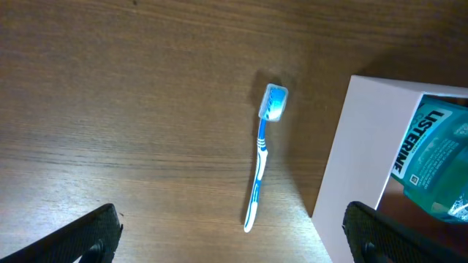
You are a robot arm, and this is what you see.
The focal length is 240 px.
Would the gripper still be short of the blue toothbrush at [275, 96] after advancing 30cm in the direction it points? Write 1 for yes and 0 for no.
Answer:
0
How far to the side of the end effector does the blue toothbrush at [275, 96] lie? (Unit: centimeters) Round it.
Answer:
right 4
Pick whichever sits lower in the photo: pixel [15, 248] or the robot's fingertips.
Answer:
pixel [15, 248]
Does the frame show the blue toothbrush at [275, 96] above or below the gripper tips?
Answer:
above
